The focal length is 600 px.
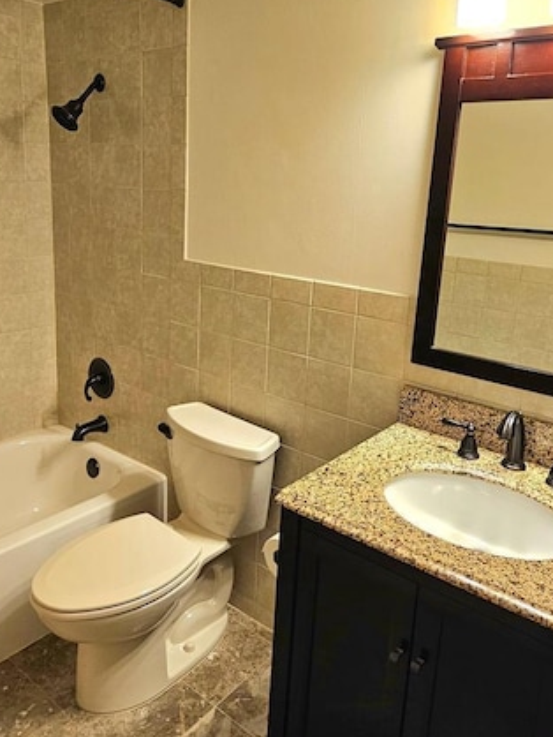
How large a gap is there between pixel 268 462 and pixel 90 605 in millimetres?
658

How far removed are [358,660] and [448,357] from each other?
75cm

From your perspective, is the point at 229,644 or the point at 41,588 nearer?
the point at 41,588

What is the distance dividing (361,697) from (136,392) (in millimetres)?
1476

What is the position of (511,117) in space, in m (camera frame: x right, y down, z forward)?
(0.55, -0.60, 1.38)

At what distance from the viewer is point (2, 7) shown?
2178 millimetres

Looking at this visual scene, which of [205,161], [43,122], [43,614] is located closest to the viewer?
[43,614]

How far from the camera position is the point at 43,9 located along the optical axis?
2.29 meters

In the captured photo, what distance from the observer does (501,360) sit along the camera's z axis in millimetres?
1504

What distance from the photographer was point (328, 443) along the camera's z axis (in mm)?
1893

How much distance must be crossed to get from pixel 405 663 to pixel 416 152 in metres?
1.18

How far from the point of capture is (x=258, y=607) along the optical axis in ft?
7.41

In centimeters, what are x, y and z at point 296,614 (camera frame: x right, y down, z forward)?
(4, 51, 132)

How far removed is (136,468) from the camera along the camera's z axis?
7.81 feet

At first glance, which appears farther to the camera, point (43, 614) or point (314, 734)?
point (43, 614)

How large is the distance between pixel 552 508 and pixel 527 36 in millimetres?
1038

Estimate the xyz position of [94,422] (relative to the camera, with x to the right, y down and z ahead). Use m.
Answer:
(-0.79, 0.22, 2.58)

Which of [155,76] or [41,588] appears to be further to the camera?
[155,76]

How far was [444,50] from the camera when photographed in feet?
4.63

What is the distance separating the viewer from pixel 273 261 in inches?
74.1

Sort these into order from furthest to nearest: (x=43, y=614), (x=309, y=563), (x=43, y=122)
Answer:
1. (x=43, y=122)
2. (x=43, y=614)
3. (x=309, y=563)

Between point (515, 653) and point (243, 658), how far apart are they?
1.29m

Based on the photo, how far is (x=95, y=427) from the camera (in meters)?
2.59
